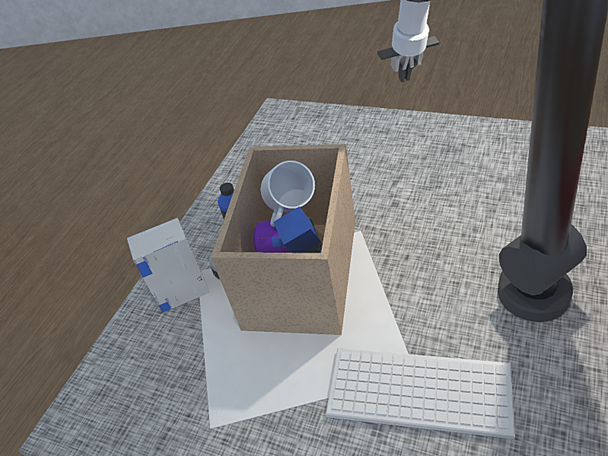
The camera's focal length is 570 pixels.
**Say how far the cube located at 297,231 is from the mug located at 287,187.
A. 6.1 in B. 1.0 in C. 3.3 in D. 1.8 in**
A. 6.1 in

**Say how far point 372,405 is from point 1,390.
A. 70.5 in B. 41.7 in**
A. 70.5 in

**Say how far the box located at 167,265 is from the keyboard located at 423,392.
A. 44.6 in B. 9.7 in C. 4.5 in D. 20.8 in**
D. 20.8 in

**Say how far point 582,221 is from point 37,356.
A. 605.7 in B. 79.9 in C. 156.9 in D. 308.3 in**
B. 79.9 in

